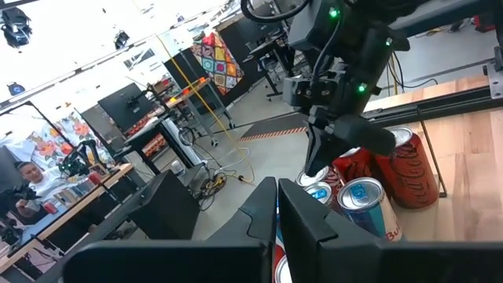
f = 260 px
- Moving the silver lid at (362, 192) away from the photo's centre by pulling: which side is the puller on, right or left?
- right
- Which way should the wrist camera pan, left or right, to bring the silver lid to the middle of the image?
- right
